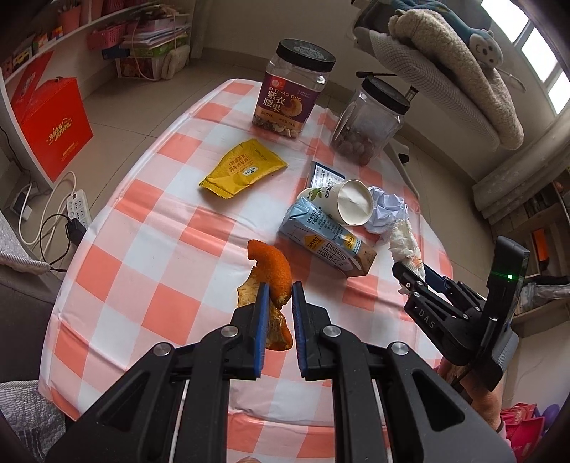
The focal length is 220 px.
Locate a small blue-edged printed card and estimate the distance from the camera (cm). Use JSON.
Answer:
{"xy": [326, 175], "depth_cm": 32.7}

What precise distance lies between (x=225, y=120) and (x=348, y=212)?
0.926 feet

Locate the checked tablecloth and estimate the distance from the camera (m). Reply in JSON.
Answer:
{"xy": [118, 271], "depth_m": 0.209}

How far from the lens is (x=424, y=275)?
212mm

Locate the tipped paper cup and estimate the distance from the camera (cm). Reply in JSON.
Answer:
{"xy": [347, 207], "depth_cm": 23.7}

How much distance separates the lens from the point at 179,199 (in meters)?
0.27

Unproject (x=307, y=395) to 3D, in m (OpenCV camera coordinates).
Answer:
(0.031, 0.188, 0.207)

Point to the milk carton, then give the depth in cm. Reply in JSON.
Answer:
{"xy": [326, 242], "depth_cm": 25.4}

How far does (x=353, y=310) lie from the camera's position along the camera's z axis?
0.889 feet

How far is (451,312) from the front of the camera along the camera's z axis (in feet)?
0.48

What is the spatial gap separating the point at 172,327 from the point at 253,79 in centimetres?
116.9

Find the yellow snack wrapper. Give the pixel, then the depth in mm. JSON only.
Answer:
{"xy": [242, 167], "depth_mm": 310}

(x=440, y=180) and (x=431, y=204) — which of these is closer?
(x=431, y=204)

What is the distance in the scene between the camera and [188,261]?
0.24 metres

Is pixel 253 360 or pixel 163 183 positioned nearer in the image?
pixel 253 360

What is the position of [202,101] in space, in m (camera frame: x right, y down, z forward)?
(-0.161, -0.276, 0.370)

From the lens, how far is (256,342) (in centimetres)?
7.4

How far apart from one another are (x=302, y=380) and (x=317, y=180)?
271 mm

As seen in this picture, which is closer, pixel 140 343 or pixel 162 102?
pixel 140 343

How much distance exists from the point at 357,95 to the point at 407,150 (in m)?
0.76

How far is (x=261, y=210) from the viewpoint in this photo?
11.64 inches

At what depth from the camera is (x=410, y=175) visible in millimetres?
920
